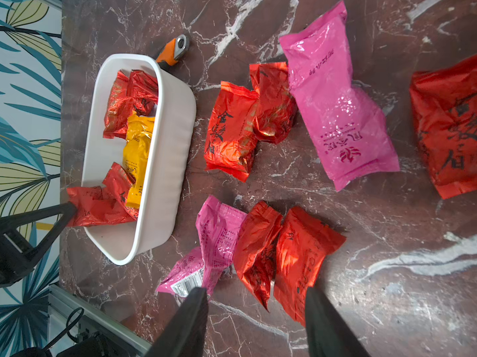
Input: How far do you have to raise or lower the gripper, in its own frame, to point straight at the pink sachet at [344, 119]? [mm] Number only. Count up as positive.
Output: 47
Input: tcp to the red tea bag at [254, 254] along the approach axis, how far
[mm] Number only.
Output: 82
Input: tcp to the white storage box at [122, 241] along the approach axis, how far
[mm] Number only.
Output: 186
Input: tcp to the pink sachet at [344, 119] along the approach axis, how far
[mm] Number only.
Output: 100
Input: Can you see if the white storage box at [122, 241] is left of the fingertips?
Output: Yep.
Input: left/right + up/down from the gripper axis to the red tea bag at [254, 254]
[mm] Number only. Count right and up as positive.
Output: [-1, -60]
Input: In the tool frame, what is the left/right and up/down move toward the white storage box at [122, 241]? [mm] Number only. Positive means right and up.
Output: [-196, -144]
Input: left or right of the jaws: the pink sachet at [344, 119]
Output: right
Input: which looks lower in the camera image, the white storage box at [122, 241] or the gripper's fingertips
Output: The gripper's fingertips.
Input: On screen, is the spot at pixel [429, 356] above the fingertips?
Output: Nope.
